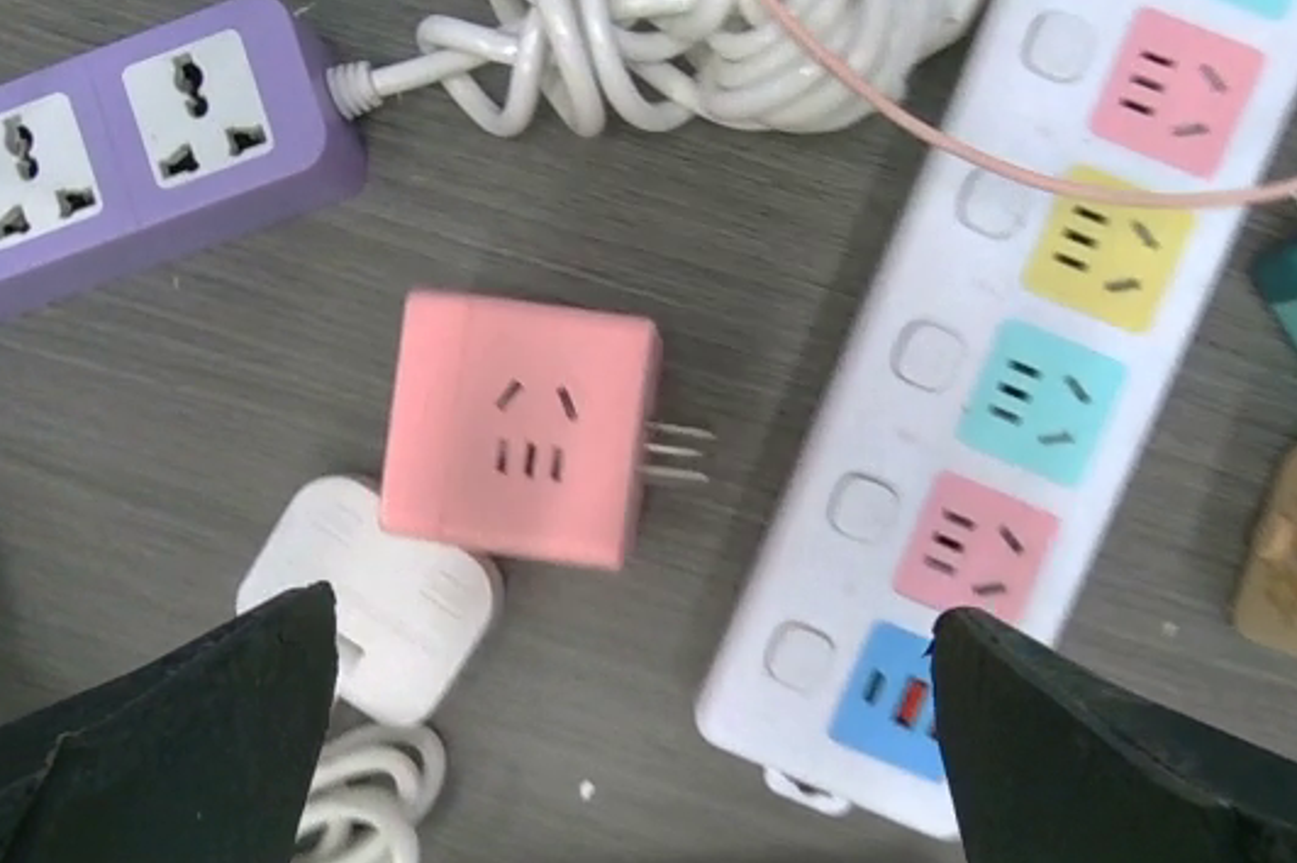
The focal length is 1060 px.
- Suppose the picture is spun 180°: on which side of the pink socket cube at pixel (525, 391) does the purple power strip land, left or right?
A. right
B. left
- A
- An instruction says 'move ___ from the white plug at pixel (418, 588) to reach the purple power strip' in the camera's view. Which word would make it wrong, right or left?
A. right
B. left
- A
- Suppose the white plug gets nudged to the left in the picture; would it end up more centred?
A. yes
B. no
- B
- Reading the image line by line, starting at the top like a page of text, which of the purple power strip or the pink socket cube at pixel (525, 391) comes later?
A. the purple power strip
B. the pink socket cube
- B
